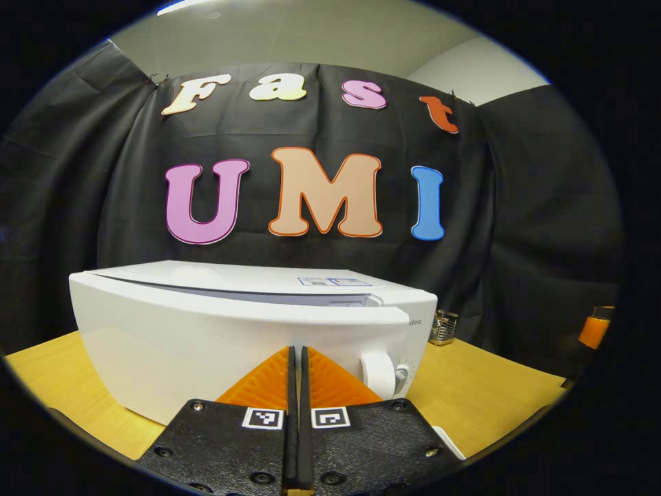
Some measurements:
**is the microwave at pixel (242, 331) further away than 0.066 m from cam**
yes

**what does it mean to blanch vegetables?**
boil briefly, then chill in ice water

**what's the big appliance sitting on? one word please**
table

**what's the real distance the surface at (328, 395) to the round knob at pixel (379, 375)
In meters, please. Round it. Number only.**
0.06

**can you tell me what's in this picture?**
a black and orange gripper is in front of a white microwave on a wooden table, with colorful letters spelling "fast umi" on a black curtain behind it.

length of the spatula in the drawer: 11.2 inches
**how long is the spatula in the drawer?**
the spatula in the drawer is 11.2 inches long.

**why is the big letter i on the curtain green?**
it's not green, it's blue

